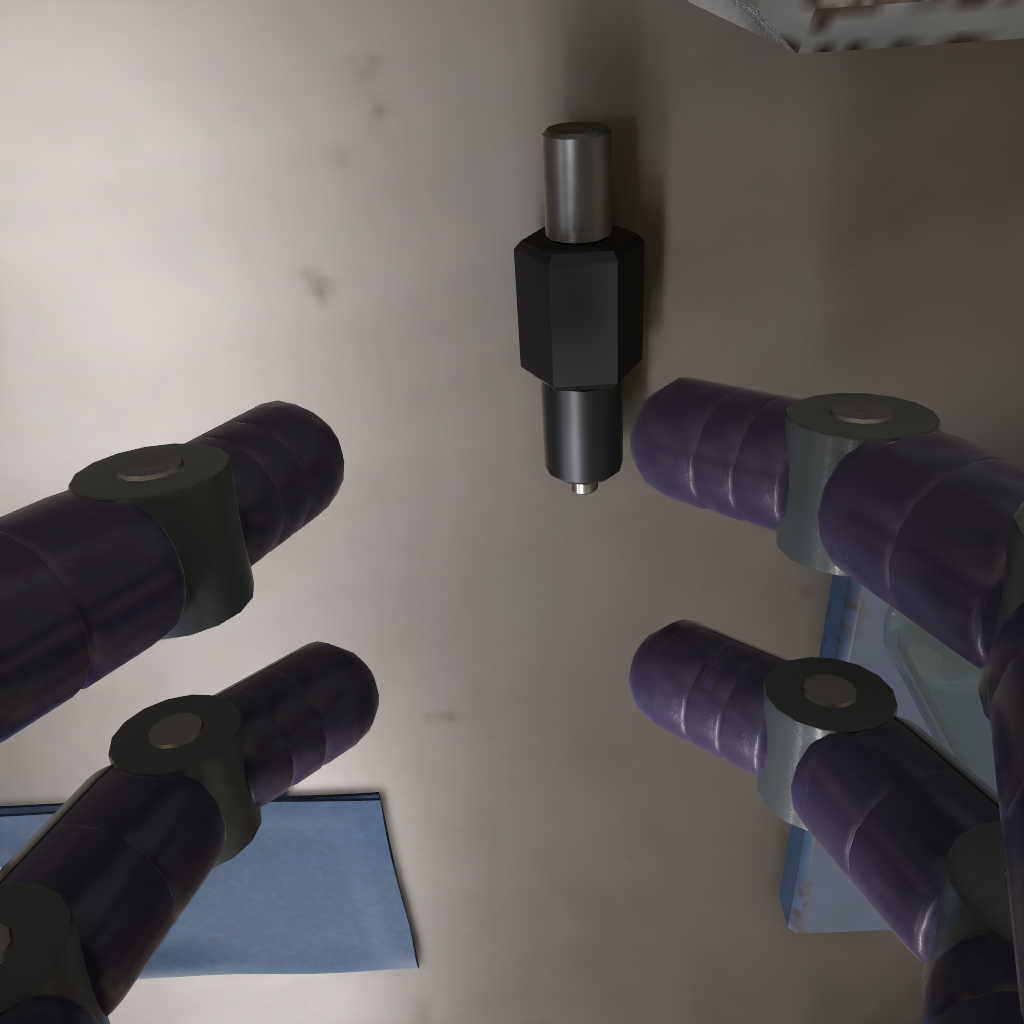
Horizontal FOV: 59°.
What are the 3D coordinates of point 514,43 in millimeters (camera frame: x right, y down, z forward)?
(1, -108, 211)

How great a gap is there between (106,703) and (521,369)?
0.642 ft

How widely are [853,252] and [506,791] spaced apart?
22.9 cm

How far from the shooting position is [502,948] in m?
0.412

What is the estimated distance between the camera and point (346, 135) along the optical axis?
22.2 centimetres

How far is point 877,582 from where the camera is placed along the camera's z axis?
107mm

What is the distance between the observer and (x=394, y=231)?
0.235 meters

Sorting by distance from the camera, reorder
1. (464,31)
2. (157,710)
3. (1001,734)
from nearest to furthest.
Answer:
(1001,734) < (157,710) < (464,31)

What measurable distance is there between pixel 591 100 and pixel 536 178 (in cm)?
2.2

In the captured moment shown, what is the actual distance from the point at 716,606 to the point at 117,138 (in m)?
0.221

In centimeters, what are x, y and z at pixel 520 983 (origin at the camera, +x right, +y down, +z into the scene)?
(0.4, 22.1, 42.8)

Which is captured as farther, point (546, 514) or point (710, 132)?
point (546, 514)

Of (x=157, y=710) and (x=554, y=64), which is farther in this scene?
(x=554, y=64)

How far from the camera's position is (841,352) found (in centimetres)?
25.4

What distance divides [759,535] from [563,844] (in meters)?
0.163

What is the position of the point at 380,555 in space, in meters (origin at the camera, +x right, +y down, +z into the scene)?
(-0.042, 0.014, 0.291)

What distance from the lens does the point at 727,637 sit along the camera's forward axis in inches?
6.14

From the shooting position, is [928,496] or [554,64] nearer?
[928,496]

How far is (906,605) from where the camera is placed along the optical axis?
0.103m

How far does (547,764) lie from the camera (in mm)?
346

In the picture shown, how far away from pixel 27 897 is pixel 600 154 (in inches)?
6.99

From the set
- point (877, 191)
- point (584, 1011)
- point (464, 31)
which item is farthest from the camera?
point (584, 1011)

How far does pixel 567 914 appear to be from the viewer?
39.8cm
